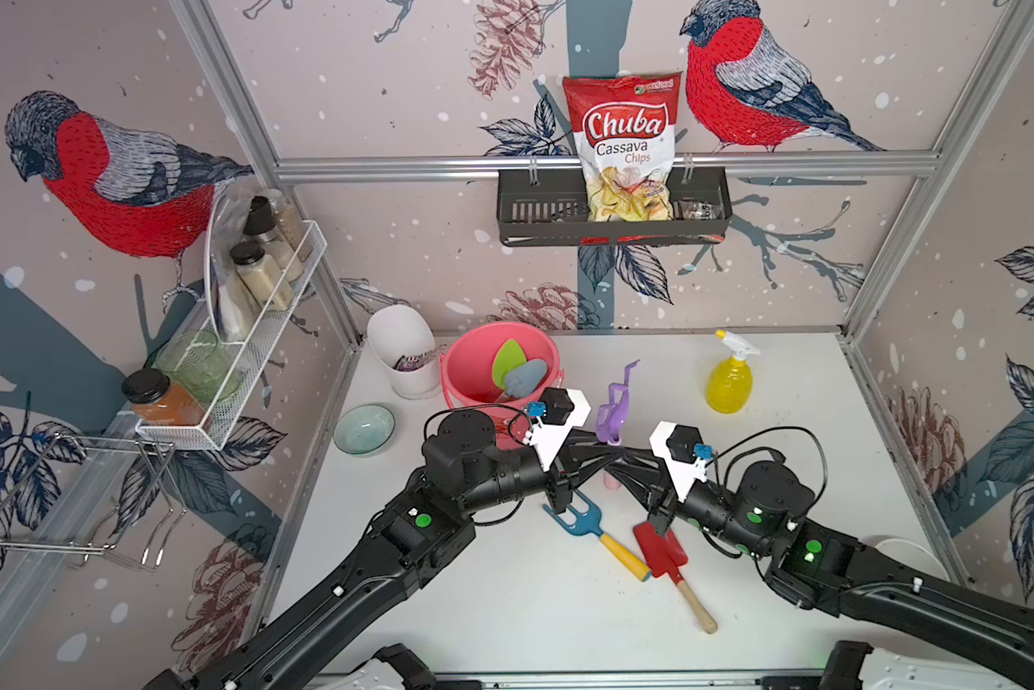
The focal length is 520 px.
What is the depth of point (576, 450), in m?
0.595
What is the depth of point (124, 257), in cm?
68.3
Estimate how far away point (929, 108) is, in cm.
90.5
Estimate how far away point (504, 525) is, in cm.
63.8
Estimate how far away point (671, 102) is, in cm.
81.2
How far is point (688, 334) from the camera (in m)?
1.264
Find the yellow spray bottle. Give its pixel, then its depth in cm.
(731, 380), 102.1 cm
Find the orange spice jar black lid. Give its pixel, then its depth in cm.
(153, 396), 59.8 cm
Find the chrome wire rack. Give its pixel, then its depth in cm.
(81, 494), 56.8 cm
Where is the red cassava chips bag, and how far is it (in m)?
(623, 127), 0.815 m
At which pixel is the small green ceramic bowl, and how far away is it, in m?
(357, 428), 1.029 m
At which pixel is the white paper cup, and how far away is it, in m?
(401, 337), 1.050 m
